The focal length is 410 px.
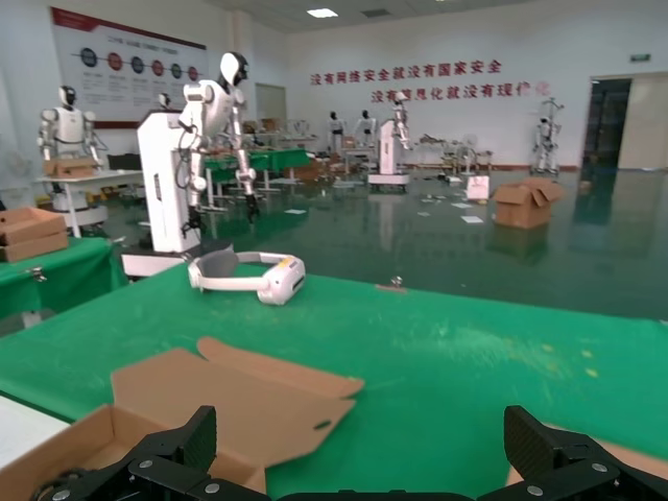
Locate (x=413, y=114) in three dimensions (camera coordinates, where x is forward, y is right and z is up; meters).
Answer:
(7.257, 1.386, 2.452)

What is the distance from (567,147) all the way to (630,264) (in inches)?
153.12

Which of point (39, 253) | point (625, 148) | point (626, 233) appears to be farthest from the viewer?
point (625, 148)

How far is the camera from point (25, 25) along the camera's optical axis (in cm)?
470.8

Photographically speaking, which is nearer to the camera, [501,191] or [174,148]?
[174,148]

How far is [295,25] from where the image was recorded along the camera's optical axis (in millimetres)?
7331

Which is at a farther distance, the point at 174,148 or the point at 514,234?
the point at 514,234

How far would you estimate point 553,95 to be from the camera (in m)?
6.555

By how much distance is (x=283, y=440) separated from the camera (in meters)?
0.468

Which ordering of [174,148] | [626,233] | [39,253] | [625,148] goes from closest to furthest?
[39,253], [174,148], [626,233], [625,148]

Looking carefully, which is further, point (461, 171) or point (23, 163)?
point (461, 171)

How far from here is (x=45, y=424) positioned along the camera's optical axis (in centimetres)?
55.6

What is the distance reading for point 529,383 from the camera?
0.613 meters

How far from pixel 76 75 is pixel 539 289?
591.3 centimetres

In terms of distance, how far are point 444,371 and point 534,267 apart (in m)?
3.140

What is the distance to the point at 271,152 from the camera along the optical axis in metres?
6.774

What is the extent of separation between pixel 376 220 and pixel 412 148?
2.985 metres

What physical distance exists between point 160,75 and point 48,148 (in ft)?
8.120

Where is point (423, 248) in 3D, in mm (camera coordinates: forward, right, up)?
(3899, 831, 31)

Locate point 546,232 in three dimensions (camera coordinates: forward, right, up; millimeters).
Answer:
(4325, 2239, 212)

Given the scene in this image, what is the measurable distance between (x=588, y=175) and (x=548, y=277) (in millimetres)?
4855

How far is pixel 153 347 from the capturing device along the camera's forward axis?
746 millimetres

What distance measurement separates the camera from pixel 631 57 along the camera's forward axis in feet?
20.243
